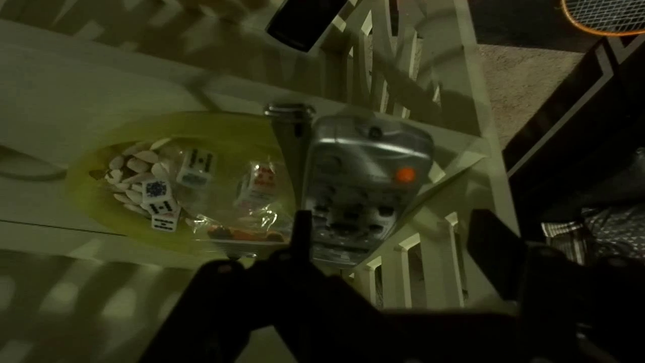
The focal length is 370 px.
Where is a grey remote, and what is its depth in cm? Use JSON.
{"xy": [360, 186], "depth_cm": 15.1}
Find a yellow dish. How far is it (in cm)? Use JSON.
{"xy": [116, 221], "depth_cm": 24.7}
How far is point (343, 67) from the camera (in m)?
0.514
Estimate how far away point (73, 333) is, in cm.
30.1
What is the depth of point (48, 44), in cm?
14.5
